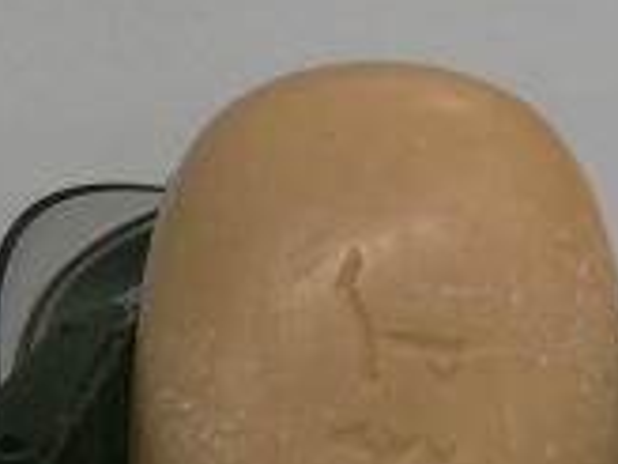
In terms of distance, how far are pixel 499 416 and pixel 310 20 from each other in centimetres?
20.1

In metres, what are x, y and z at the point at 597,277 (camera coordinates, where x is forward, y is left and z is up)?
(0.084, -0.029, -0.005)

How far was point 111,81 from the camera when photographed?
23.5 centimetres

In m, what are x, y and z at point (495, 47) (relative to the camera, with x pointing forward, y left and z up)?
(0.256, -0.056, 0.055)

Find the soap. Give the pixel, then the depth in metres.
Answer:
[393, 428], 0.072 metres

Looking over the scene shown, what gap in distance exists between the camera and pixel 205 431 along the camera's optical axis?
75mm

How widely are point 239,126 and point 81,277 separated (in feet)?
0.224

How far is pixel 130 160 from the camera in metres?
0.218

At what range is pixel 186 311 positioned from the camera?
80 millimetres

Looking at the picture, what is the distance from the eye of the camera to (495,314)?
77 millimetres

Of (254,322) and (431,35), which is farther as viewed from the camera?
(431,35)

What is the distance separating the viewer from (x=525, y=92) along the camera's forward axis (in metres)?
0.245

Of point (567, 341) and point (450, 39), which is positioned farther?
point (450, 39)

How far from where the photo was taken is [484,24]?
0.261m

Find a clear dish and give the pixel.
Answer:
(58,265)

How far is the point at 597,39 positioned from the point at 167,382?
222 mm

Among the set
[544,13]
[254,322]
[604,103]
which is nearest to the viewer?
[254,322]

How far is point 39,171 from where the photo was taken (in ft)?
0.700

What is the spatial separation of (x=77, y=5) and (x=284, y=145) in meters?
0.189
